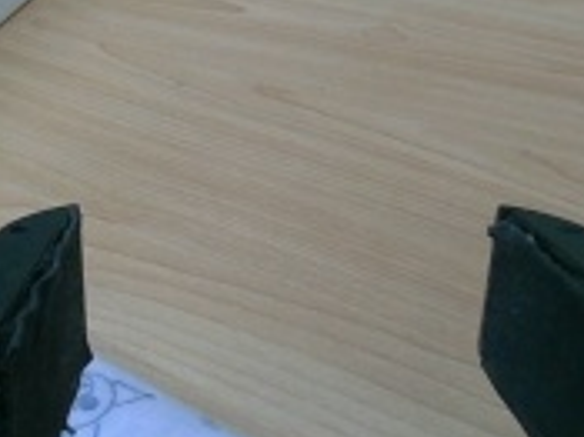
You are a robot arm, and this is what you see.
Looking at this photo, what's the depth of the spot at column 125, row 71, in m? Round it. 0.34 metres.
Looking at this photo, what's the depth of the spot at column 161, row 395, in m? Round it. 0.21 metres.
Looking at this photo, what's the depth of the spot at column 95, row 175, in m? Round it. 0.29 metres.
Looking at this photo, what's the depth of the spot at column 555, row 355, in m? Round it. 0.09 metres.
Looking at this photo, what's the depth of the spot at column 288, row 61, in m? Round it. 0.34 metres.
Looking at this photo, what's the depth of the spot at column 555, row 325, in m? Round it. 0.09 metres.
